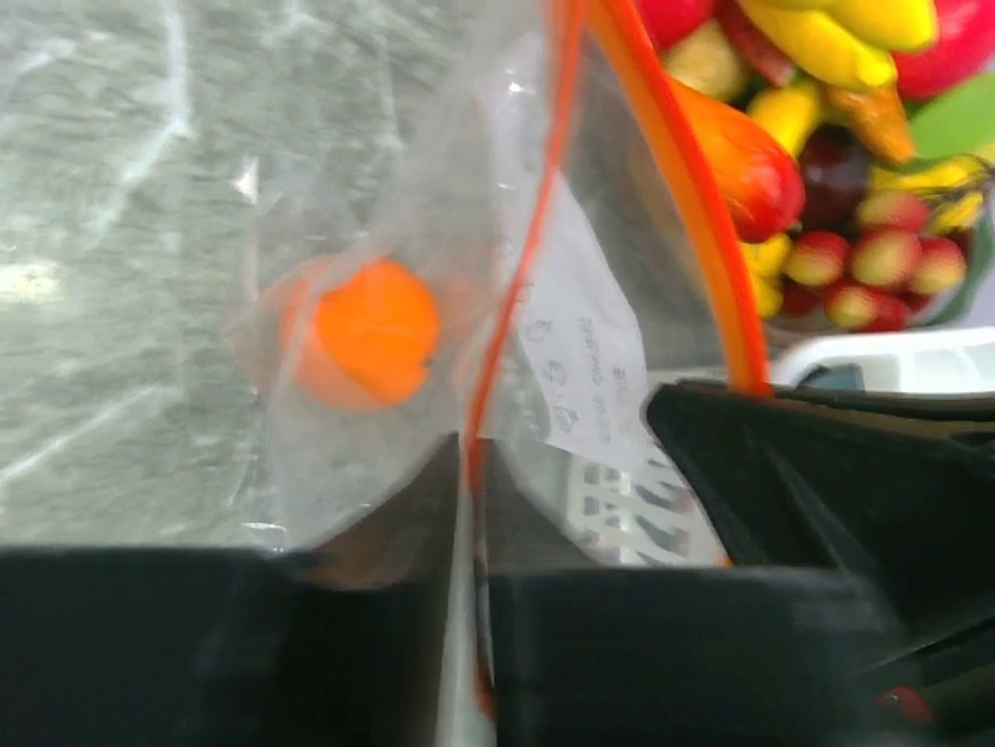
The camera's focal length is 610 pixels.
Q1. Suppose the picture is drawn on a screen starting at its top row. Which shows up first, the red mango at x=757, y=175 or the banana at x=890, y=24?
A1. the banana

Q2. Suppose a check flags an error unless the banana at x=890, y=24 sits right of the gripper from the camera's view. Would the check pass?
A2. yes

